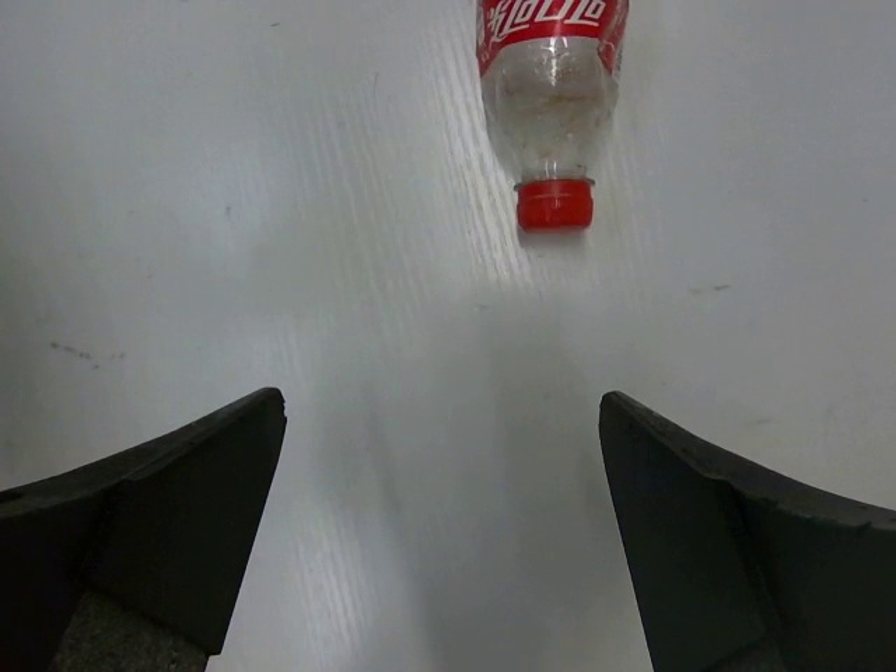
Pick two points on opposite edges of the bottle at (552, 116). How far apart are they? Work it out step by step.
Actual size ≈ 4.9 cm
Edges: (486, 116), (611, 116)
Size in pixels = 611 - 486 = 125 px
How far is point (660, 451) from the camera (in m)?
0.104
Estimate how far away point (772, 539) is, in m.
0.067
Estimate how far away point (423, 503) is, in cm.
26.1
